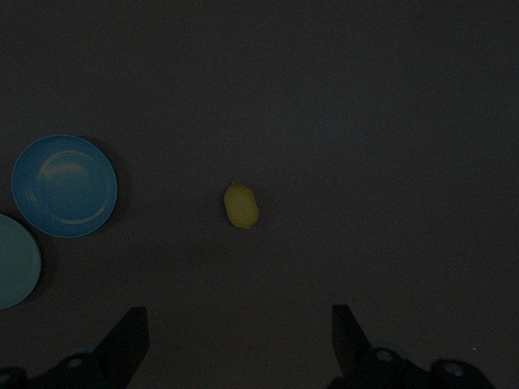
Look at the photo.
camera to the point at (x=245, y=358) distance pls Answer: 0.670 meters
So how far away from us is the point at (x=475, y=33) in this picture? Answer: 0.595 meters
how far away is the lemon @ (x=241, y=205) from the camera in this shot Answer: 0.571 meters
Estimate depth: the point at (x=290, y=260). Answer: 0.645 meters
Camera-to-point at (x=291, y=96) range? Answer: 0.603 meters
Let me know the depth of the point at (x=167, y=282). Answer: 0.645 meters
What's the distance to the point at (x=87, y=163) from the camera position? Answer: 0.600 meters
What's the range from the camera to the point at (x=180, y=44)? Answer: 0.587 meters
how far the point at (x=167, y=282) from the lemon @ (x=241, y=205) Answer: 0.237 meters
